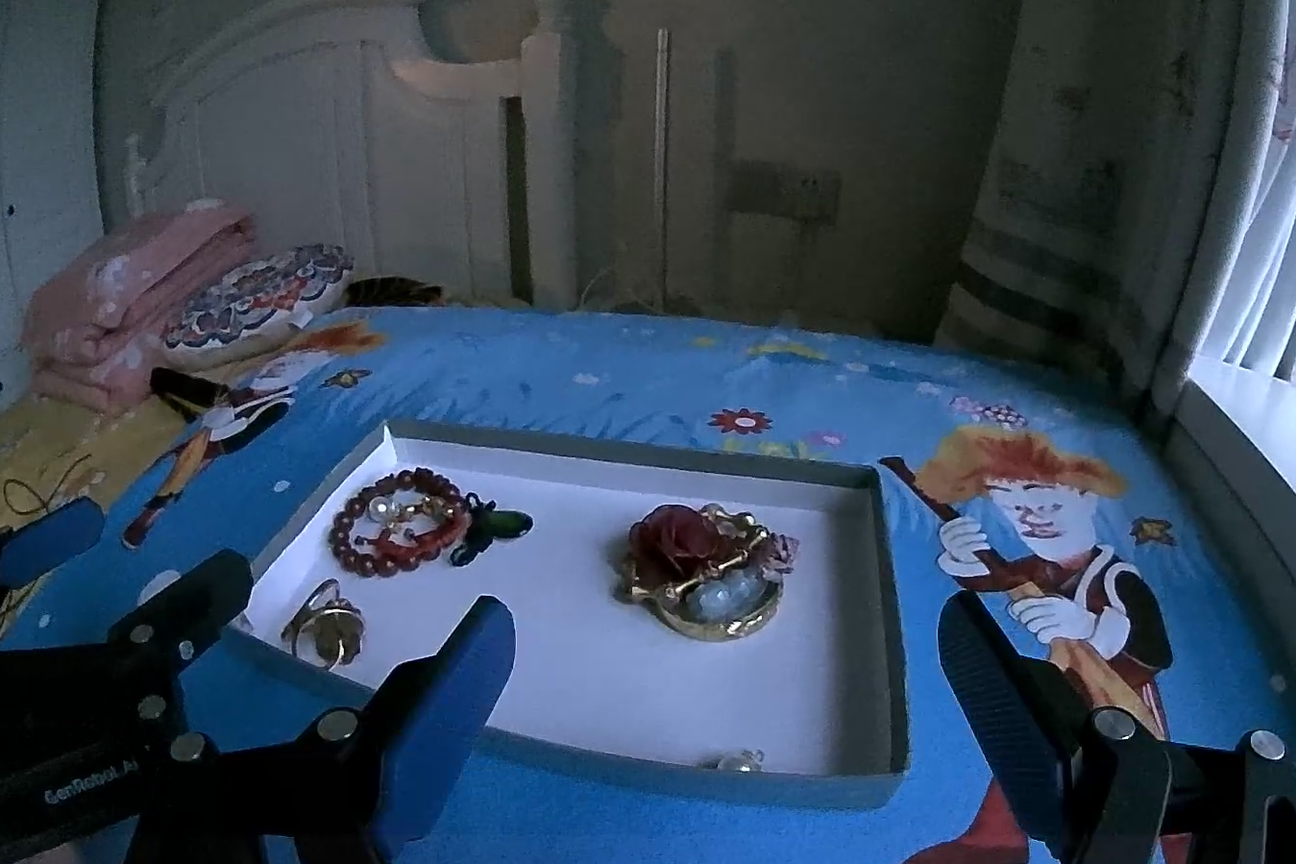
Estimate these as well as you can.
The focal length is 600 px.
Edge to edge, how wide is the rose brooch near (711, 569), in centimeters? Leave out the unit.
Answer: 7.3
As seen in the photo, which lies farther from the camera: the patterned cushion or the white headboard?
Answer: white headboard
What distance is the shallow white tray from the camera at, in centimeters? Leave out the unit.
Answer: 22.9
